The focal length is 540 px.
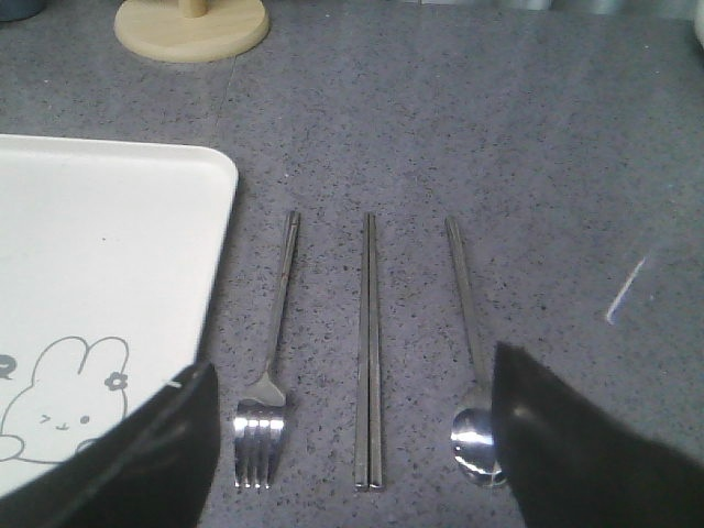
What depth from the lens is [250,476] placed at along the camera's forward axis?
0.264 metres

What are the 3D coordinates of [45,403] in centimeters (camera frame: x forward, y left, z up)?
(28.1, 15.6, -7.8)

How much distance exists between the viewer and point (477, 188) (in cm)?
40.9

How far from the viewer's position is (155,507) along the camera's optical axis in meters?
0.083

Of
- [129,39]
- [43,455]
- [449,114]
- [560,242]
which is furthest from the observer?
[129,39]

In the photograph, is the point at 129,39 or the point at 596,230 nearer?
the point at 596,230

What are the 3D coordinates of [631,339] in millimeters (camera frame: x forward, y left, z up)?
(326, -169, -53)

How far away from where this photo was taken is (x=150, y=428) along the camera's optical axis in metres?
0.086

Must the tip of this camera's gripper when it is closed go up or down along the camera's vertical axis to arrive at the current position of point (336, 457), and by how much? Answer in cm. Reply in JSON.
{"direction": "down", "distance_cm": 7.1}

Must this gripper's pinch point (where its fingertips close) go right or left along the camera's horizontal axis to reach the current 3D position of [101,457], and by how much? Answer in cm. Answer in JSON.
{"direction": "left", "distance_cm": 3.8}

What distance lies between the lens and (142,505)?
78mm

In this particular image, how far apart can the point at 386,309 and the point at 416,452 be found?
0.088 meters

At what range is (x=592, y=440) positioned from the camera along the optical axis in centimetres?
7.9

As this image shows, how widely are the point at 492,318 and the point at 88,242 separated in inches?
10.29

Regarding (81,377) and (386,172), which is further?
(386,172)

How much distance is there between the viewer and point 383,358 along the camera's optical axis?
1.016 ft

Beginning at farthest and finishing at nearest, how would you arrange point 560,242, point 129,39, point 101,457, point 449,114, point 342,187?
point 129,39, point 449,114, point 342,187, point 560,242, point 101,457

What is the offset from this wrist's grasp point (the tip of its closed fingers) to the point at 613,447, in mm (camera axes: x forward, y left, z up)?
(-39, -34, 4)

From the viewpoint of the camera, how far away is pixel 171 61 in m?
0.504

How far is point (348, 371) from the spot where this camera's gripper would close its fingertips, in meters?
0.190

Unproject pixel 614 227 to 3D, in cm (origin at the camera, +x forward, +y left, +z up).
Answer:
(38.9, -19.0, 1.7)

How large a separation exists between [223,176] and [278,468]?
21.5 centimetres

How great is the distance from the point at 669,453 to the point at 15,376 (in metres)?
0.310

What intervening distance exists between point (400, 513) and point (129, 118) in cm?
36.2

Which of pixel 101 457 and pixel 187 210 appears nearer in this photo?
pixel 101 457

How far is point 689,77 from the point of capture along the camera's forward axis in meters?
0.531

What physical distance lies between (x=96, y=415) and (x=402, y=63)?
40.4 cm
